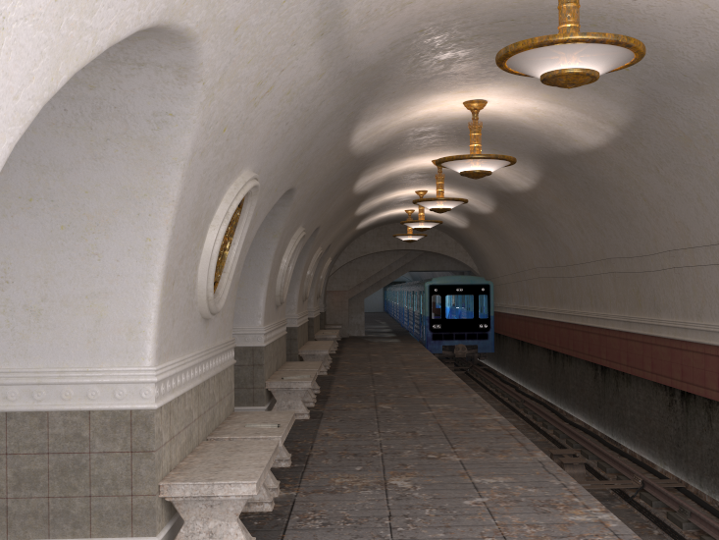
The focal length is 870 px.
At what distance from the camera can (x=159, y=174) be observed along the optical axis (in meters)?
5.09

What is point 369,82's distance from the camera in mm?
8182

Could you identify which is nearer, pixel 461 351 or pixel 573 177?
pixel 573 177

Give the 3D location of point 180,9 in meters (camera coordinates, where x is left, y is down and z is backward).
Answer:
(0.74, -1.09, -3.70)

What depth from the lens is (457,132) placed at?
1284 centimetres

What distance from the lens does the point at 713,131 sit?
8405 millimetres

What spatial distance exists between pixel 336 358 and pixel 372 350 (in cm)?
316

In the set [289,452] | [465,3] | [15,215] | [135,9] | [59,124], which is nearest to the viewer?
[135,9]

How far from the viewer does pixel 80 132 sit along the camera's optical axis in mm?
4871

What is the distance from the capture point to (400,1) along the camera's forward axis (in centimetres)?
623

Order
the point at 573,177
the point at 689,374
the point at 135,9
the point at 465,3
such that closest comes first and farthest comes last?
1. the point at 135,9
2. the point at 465,3
3. the point at 689,374
4. the point at 573,177

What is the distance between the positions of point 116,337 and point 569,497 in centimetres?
379

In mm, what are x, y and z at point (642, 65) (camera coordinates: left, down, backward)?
(-2656, -1916, -8072)

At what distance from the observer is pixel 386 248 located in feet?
98.3

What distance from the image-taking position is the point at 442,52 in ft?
26.9

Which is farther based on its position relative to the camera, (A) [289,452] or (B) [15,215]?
(A) [289,452]

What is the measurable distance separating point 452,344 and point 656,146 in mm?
17494

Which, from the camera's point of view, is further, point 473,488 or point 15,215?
point 473,488

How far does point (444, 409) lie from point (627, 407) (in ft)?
12.9

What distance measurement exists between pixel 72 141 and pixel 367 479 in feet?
13.6

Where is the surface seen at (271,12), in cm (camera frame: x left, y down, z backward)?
(47, -138, -473)

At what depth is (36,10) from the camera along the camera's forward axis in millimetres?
2631

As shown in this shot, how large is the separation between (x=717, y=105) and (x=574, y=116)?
273 cm
